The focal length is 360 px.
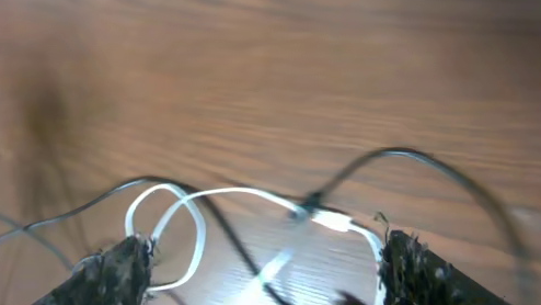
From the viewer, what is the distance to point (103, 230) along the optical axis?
404mm

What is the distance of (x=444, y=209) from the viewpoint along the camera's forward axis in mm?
301

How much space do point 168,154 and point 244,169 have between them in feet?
0.304

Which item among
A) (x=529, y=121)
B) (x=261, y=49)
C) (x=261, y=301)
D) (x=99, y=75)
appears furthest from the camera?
(x=99, y=75)

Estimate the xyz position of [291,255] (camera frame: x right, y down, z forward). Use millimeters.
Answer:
(20, 96, 336)

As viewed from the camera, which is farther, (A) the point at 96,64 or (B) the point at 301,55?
(A) the point at 96,64

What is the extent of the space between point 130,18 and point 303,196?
0.983ft

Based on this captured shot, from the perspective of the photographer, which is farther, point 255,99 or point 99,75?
point 99,75

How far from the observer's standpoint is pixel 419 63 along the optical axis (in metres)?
0.316

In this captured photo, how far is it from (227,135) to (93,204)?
18.8 centimetres

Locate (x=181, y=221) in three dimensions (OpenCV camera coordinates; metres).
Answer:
(-0.095, 0.072, 0.375)

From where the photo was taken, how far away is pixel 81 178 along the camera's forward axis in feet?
1.381

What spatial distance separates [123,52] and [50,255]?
0.263 m

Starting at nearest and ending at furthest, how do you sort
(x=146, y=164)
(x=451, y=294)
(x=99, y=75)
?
(x=451, y=294) < (x=146, y=164) < (x=99, y=75)

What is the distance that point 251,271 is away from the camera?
0.346 meters

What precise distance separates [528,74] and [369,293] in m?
0.222

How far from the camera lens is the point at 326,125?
0.337 m

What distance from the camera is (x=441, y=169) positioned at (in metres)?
0.304

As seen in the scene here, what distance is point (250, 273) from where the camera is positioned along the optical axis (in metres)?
0.346

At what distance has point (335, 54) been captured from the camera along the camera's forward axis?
0.340 meters

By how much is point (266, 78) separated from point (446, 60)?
0.536ft

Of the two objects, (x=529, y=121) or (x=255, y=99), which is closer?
(x=529, y=121)

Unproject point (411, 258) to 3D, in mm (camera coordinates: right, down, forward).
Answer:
(31, 23, 80)
